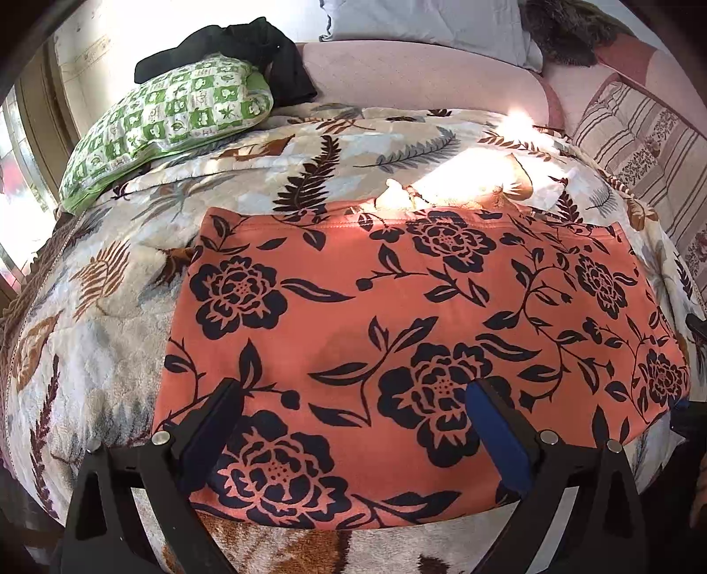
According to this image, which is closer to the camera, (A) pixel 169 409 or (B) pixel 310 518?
(B) pixel 310 518

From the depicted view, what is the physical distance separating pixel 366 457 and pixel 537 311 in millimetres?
154

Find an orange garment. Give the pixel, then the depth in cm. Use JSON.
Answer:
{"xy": [397, 308], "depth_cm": 17.0}

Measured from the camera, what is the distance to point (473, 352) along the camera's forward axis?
15.0cm

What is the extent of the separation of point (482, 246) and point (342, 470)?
0.638 ft

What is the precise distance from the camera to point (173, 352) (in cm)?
14.9

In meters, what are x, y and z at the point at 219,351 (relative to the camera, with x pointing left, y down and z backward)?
(0.082, 0.030, -0.152)

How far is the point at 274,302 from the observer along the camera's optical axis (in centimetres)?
17.5

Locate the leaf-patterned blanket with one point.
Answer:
[110,331]

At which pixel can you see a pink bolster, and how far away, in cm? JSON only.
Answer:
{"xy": [420, 75], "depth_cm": 42.4}

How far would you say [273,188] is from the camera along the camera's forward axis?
0.310 metres

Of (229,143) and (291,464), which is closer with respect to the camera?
(291,464)

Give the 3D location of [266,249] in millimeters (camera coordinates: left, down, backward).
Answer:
(70, -44, -209)

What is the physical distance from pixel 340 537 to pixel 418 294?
0.530ft

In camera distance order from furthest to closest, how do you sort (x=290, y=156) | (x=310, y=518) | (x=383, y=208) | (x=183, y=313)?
1. (x=290, y=156)
2. (x=383, y=208)
3. (x=183, y=313)
4. (x=310, y=518)

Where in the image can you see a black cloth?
(247, 47)

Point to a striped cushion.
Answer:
(640,141)

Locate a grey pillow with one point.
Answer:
(423,21)

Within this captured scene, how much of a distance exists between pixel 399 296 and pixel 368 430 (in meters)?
0.088

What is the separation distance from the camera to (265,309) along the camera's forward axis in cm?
17.1

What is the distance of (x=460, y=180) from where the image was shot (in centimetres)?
31.5

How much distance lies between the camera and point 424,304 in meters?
0.172

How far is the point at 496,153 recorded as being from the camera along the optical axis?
37.6 centimetres
